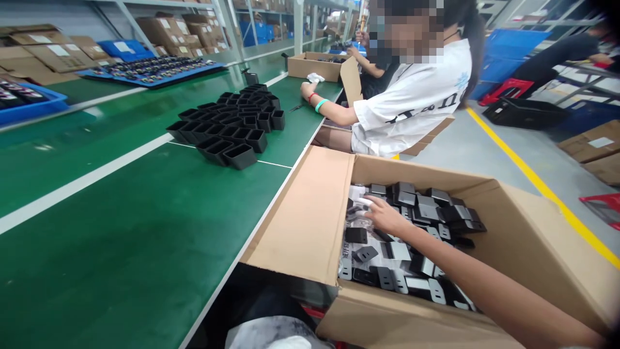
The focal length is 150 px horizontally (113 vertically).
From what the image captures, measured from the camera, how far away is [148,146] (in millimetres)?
392

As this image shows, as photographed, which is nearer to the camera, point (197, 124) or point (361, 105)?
point (197, 124)

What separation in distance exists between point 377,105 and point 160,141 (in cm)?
62.0

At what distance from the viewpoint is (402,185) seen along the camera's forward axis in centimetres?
56.3

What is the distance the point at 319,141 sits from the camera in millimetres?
795

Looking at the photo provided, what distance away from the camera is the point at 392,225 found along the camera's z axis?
1.166 feet

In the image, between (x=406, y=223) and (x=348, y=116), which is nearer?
(x=406, y=223)

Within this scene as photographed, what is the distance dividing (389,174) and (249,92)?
65.5 cm

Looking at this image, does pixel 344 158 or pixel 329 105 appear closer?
pixel 344 158

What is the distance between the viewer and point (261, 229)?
0.976 ft

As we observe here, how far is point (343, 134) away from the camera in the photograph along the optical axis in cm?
71.0

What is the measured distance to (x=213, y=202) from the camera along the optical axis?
0.29 m

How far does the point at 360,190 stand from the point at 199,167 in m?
0.56

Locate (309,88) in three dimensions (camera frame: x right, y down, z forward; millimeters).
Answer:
(9, -434, 587)

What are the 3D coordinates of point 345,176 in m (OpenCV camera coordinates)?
(0.105, 0.012, 0.415)

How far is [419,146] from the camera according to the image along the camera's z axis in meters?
1.35

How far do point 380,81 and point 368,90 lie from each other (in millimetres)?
116

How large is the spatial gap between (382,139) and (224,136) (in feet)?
1.94

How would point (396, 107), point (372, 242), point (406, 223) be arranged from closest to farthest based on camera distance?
point (406, 223) → point (396, 107) → point (372, 242)

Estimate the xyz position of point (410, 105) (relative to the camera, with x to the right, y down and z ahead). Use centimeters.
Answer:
(29.8, -26.0, 43.9)

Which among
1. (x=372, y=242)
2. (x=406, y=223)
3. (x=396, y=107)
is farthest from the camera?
(x=372, y=242)

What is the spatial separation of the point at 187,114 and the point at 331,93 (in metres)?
0.63

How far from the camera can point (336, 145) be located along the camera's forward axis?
750 millimetres
